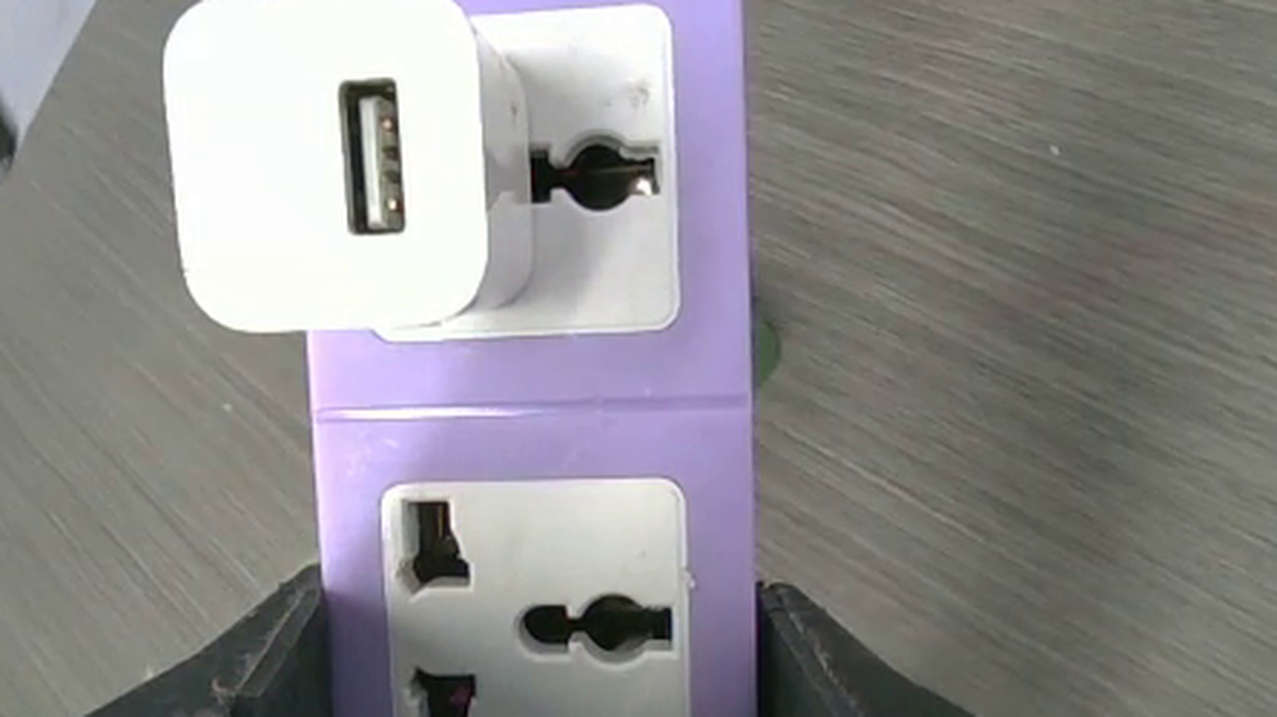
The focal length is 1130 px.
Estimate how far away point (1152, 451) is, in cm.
28.2
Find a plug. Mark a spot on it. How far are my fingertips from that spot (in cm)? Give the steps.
Where the fingertips would meet: at (560, 602), depth ≈ 14.9 cm
Plug: at (351, 159), depth ≈ 9.4 cm
Forward = object depth - fingertip depth = 9.4 - 14.9 = -5.5 cm
Right of the fingertips ≈ -1.6 cm
Down from the fingertips ≈ -4.4 cm
Straight-line distance = √(forward² + right² + down²) = √((-5.5)² + (-1.6)² + (-4.4)²) = 7.2 cm
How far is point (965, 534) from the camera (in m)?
0.302
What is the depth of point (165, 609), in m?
0.469
